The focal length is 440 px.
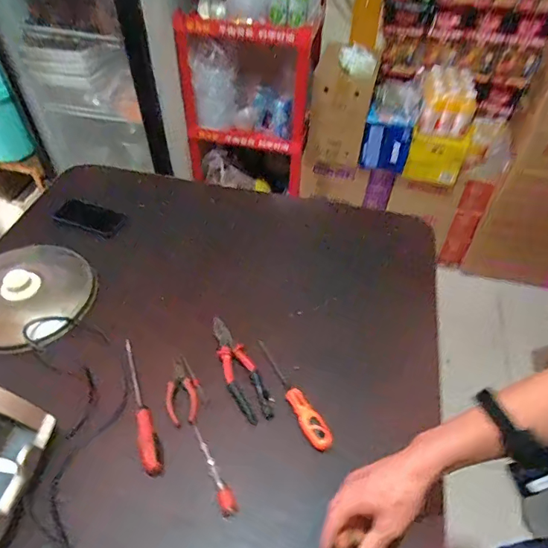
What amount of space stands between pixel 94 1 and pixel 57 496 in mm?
1298

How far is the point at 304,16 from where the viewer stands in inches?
52.40

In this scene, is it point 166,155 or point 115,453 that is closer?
point 115,453

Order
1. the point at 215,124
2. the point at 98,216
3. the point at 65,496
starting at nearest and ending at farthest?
the point at 65,496
the point at 98,216
the point at 215,124

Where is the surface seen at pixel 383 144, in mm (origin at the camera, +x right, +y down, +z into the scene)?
(366, -436, 1477)

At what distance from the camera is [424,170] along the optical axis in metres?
1.596

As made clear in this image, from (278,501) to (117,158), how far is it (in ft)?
4.846

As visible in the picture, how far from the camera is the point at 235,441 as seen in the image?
0.687 meters

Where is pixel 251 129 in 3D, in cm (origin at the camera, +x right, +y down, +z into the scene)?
(-8.3, -52.8, 160.5)

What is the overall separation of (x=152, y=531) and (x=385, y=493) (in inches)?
13.35

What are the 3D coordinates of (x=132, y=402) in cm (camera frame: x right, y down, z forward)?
(-22.9, 20.8, 71.2)

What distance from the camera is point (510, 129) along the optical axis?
159.3 centimetres

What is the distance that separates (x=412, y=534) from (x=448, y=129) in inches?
50.31

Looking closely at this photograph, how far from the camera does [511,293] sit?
5.036ft

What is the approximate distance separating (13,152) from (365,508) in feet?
5.732

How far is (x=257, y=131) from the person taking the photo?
159.2 centimetres

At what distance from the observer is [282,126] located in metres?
1.567

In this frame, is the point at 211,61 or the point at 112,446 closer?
the point at 112,446

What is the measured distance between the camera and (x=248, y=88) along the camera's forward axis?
4.939ft

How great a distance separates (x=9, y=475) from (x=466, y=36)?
162.0cm

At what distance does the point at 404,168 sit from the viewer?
1.606 meters

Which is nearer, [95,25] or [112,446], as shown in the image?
[112,446]

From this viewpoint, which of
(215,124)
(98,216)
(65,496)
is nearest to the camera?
(65,496)
